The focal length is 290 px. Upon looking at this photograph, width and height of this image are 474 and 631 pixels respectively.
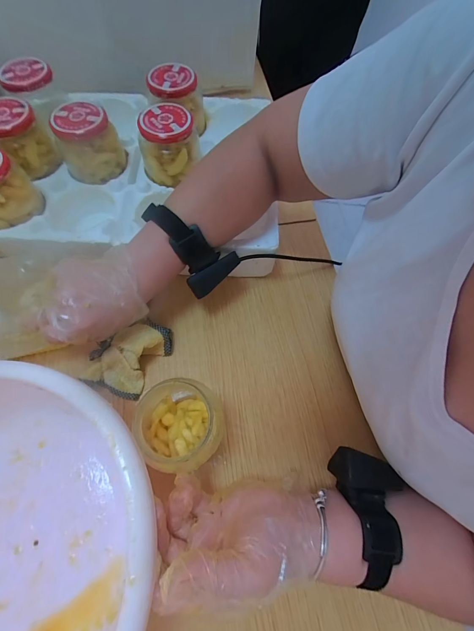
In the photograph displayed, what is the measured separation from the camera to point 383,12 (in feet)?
2.71

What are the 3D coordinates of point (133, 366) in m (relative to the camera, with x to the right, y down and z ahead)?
(-0.127, 0.062, 0.359)

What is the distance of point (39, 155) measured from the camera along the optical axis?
0.41 m

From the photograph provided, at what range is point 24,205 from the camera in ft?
1.25

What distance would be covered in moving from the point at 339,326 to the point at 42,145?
47.4cm

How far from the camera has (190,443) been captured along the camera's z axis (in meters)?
0.30

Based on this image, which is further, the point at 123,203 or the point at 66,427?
the point at 123,203

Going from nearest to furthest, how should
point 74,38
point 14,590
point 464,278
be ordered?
1. point 464,278
2. point 14,590
3. point 74,38

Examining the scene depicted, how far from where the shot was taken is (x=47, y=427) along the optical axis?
34.6 centimetres

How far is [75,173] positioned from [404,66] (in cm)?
41.4

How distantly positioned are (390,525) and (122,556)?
265 mm

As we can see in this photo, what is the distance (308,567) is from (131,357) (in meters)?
0.27

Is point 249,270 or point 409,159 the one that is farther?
point 249,270

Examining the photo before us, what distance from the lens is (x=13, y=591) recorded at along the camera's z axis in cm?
28.7

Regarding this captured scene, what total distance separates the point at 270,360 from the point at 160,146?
31.9 centimetres

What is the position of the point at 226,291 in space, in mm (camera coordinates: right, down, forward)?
(-16, -35, 434)

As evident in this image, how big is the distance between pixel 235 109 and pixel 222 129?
0.137ft

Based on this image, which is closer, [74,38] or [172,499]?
[172,499]

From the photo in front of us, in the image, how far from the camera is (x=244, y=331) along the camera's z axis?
0.41m

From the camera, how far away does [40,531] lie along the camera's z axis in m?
0.31

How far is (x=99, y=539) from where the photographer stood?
0.31 metres

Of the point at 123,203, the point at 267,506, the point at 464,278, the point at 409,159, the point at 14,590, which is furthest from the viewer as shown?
the point at 123,203

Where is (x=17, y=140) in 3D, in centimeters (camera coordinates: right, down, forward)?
(-29.0, -23.1, 38.6)
